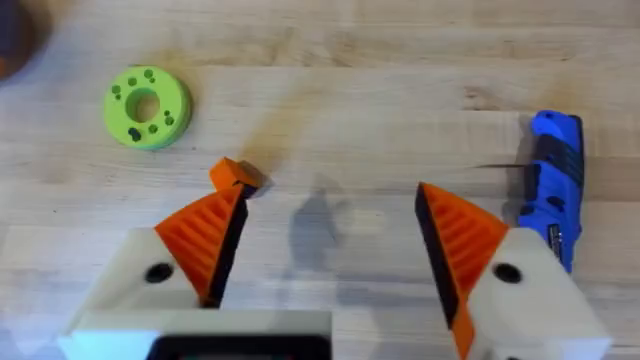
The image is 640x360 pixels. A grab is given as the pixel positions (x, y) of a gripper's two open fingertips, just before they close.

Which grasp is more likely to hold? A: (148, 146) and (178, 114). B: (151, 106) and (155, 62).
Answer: B

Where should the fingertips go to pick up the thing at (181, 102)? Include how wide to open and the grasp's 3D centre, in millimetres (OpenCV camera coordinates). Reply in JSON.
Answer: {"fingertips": [[151, 109], [176, 68]], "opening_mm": 53, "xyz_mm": [-176, -95, 401]}

